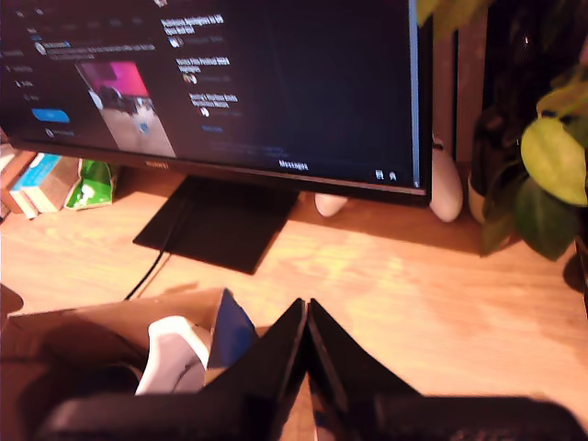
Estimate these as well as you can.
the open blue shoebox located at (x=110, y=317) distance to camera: 33.3cm
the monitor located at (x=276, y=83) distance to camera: 30.1cm
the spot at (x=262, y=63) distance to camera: 29.5cm
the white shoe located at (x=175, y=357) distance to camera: 32.8cm
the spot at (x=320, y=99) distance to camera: 29.3cm
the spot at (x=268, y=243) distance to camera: 47.8cm
